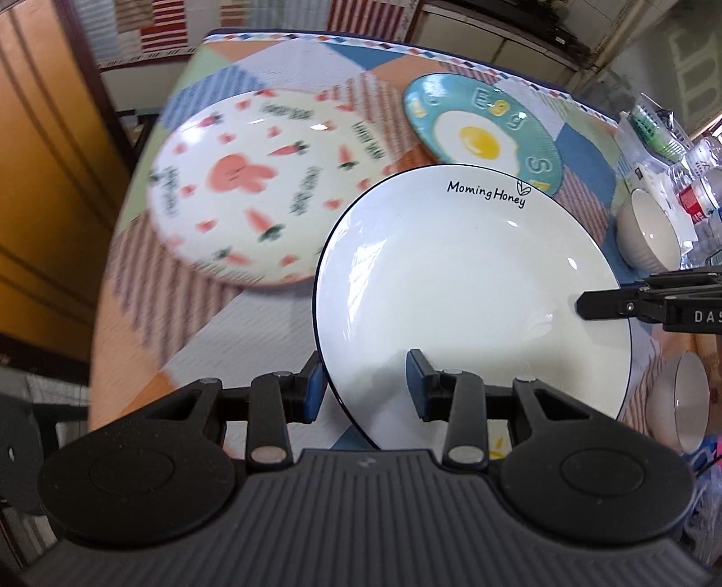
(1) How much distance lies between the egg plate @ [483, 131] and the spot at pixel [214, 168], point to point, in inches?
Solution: 12 inches
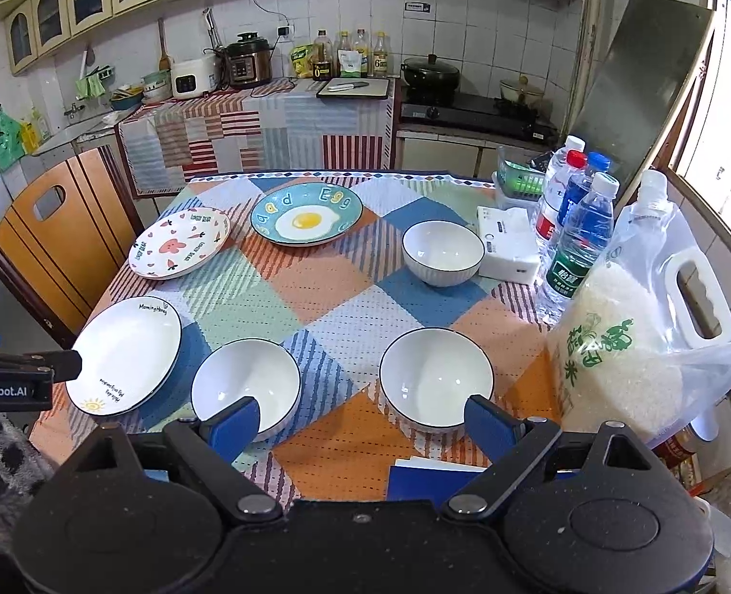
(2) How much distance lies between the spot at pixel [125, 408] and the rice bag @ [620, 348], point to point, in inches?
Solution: 21 inches
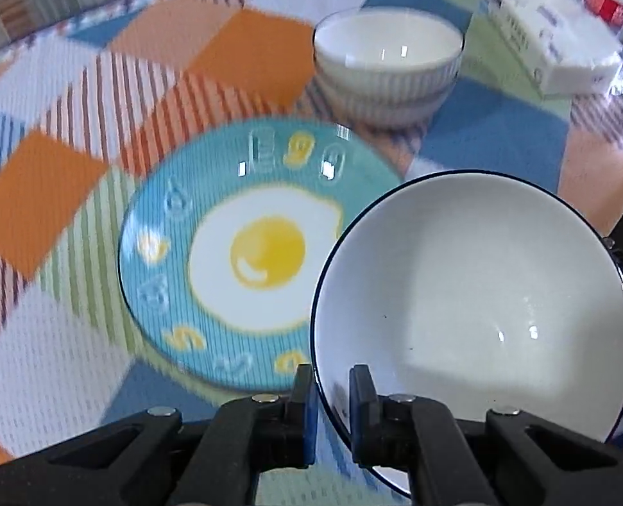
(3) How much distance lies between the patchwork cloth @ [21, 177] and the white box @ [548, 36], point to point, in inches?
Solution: 21 inches
